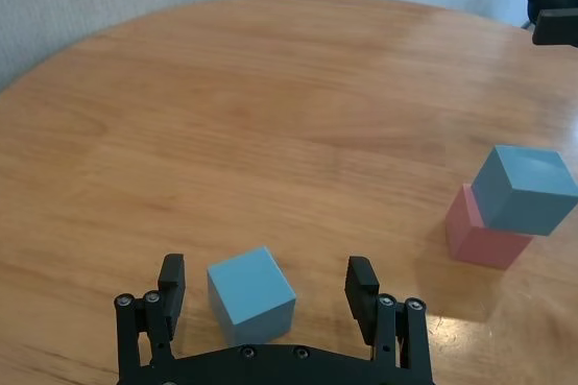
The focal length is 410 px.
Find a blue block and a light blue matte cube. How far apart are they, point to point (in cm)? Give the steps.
Blue block: at (524, 186), depth ~ 18.3 cm
Light blue matte cube: at (250, 294), depth ~ 17.3 cm
Difference across the image ~ 13.1 cm
Depth difference = 18.3 - 17.3 = 1.0 cm
Straight-line distance = sqrt(difference across the image**2 + depth difference**2) = sqrt(13.1**2 + 1.0**2) = 13.1 cm
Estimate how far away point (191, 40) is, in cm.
41.5
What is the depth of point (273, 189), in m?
0.262
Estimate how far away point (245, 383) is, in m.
0.099
